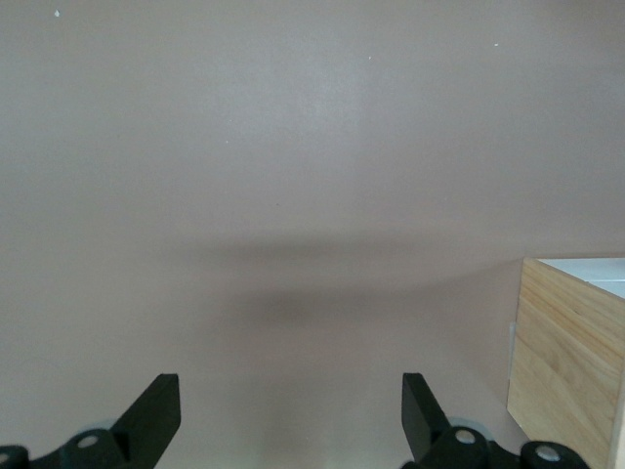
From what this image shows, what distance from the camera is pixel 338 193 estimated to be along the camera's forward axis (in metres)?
0.533

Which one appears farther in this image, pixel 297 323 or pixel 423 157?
pixel 297 323

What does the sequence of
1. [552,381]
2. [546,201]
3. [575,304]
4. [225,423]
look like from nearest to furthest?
[575,304], [552,381], [546,201], [225,423]

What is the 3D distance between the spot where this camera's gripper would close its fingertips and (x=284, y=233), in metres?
0.388

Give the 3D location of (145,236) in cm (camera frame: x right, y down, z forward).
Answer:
(-24.5, -0.3, 54.2)

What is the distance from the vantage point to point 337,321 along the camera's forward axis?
1.896 feet

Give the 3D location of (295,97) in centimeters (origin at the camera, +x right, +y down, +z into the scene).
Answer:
(-2.7, -18.8, 50.2)

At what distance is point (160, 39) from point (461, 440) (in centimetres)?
54.7

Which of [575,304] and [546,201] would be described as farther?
[546,201]

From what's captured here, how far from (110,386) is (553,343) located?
653mm

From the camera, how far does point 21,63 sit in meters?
0.487

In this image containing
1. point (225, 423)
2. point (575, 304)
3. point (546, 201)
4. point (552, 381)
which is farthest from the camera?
point (225, 423)

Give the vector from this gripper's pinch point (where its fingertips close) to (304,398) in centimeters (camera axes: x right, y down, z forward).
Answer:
(-0.8, 19.4, 44.2)

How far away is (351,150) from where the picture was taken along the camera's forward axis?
519mm

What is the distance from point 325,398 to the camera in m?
0.607

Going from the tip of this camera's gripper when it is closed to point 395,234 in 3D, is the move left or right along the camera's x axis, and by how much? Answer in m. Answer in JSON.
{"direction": "right", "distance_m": 0.125}

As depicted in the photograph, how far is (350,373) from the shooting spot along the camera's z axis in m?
0.598

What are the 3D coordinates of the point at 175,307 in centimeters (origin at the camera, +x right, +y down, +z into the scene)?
(-21.1, 10.3, 56.7)

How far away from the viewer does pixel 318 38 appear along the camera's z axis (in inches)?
19.13

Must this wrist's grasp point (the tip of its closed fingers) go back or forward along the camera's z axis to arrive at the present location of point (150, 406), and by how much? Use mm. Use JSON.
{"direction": "back", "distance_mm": 40}

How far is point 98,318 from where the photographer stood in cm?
56.9

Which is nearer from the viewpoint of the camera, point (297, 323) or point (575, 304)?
point (575, 304)

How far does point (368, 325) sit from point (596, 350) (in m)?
0.283

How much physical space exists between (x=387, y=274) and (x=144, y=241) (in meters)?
0.357

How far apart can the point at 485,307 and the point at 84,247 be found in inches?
23.73

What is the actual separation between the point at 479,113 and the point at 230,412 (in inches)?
23.04

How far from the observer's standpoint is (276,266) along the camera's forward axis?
555mm
